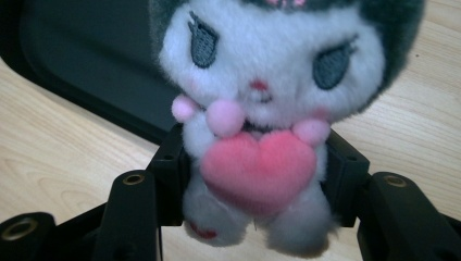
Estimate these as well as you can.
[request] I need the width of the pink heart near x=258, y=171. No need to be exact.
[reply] roughly 3 centimetres
